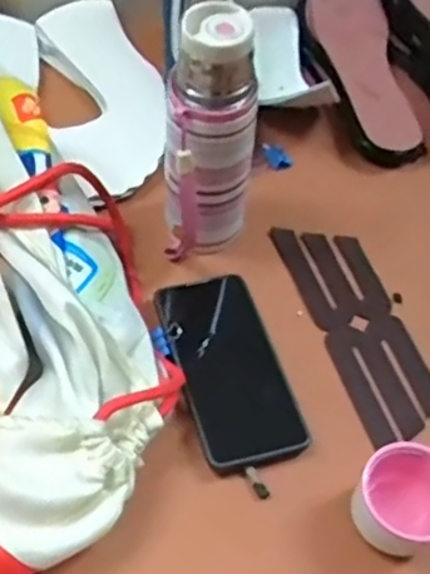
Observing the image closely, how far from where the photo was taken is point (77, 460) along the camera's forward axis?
0.451 meters

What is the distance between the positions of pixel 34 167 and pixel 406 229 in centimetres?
31.4

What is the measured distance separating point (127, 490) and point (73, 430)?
55 millimetres

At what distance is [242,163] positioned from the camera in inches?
21.97

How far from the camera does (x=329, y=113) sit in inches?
27.99

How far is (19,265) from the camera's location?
19.42 inches

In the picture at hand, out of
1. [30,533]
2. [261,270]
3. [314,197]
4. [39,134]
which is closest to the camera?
[30,533]

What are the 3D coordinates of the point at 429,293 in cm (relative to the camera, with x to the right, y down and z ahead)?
(17.6, 0.7, 60.0)

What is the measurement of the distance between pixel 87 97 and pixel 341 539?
48.6cm

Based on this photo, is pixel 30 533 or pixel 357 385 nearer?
pixel 30 533

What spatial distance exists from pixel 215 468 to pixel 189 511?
35mm

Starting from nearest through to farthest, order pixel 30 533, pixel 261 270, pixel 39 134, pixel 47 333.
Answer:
1. pixel 30 533
2. pixel 47 333
3. pixel 39 134
4. pixel 261 270

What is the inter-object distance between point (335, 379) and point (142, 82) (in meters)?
0.359

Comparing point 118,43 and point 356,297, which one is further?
point 118,43

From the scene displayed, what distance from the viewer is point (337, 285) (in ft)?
1.996

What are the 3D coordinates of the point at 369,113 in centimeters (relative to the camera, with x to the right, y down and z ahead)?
(14.5, -16.3, 70.2)

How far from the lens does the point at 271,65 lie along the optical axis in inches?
29.80

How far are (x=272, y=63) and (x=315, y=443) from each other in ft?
1.375

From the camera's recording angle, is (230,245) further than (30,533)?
Yes

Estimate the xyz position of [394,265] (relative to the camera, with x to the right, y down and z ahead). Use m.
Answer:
(0.151, -0.017, 0.616)

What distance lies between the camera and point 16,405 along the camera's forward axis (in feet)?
1.610

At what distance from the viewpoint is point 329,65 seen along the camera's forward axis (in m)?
0.753

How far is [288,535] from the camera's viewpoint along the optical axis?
0.480m
